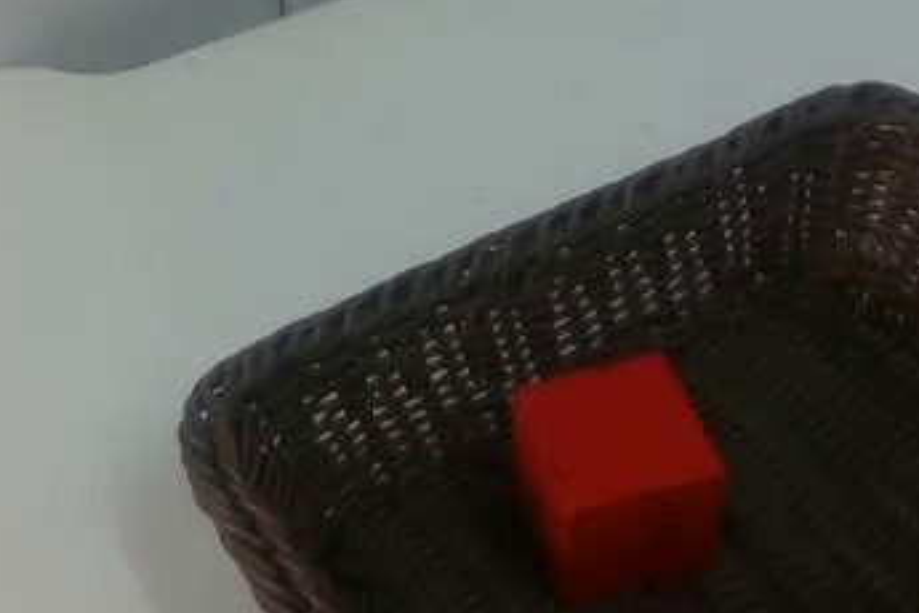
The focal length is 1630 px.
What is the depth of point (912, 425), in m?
0.547
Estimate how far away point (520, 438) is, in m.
0.493
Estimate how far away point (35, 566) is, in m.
0.539
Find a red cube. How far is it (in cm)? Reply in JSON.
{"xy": [621, 470], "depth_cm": 47.2}
